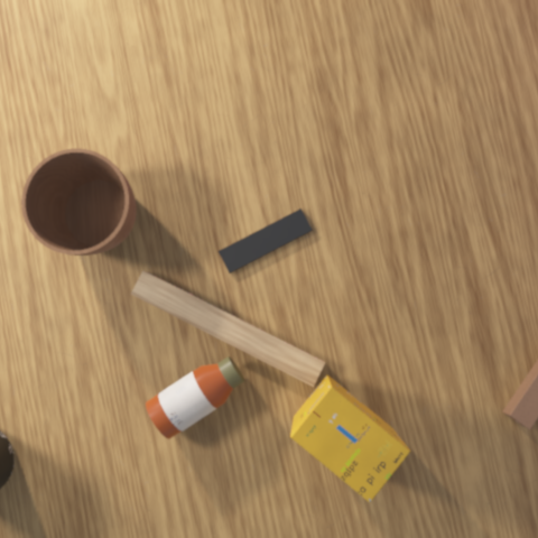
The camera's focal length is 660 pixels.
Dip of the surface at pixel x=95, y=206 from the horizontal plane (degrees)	0
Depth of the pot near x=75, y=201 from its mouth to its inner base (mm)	70
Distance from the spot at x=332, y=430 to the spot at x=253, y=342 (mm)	150
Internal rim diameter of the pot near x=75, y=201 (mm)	94
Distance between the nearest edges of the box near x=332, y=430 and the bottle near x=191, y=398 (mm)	62
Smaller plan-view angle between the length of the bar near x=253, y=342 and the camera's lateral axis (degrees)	27
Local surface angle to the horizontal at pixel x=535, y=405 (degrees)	0
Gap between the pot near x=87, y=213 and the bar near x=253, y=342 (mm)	36
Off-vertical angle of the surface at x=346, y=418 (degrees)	90
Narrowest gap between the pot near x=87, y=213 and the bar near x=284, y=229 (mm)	90
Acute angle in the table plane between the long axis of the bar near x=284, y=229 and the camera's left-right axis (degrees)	27
